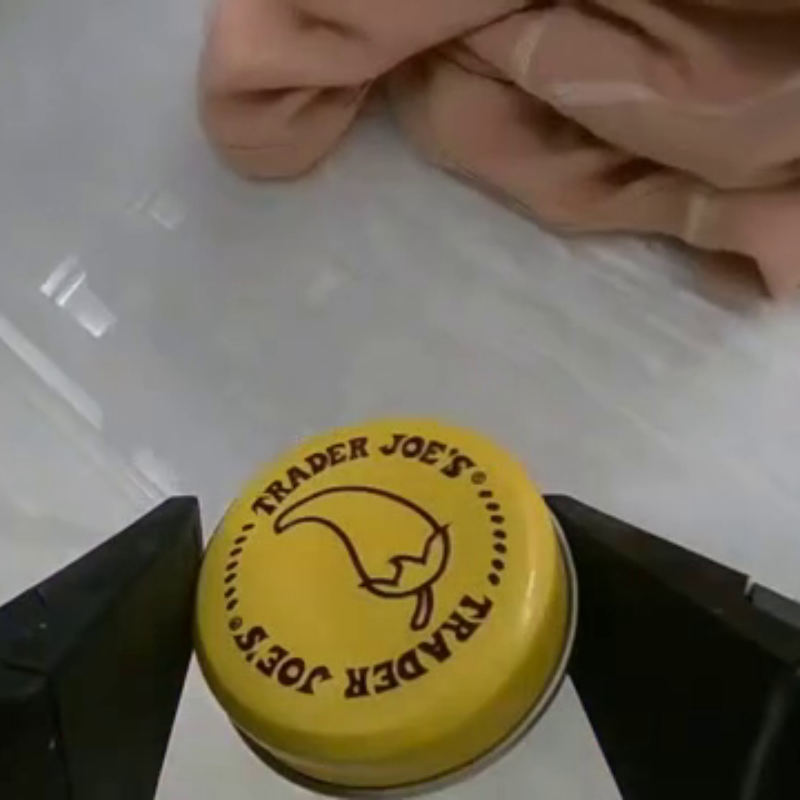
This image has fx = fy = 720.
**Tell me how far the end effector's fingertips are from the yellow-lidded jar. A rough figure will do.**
3 cm

